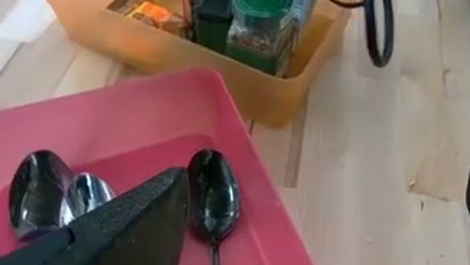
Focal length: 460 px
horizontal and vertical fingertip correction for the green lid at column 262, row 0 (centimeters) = left by 3 and up by 1
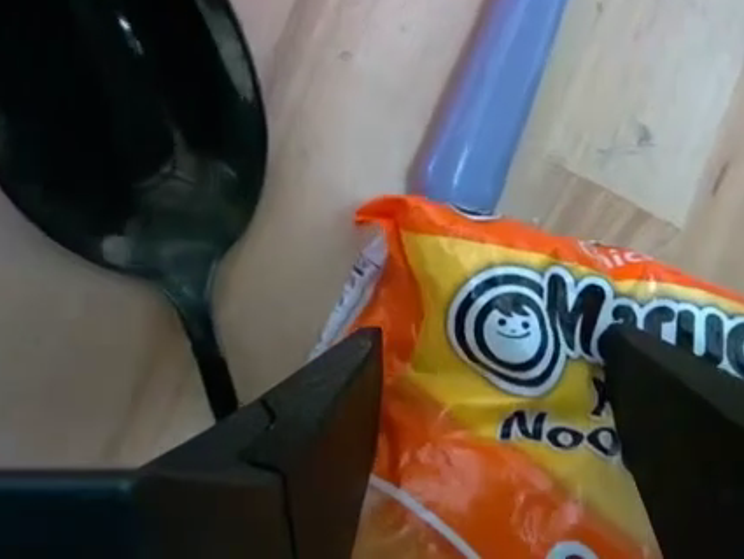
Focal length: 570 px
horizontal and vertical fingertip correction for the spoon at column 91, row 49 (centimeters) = left by 7 and up by 5
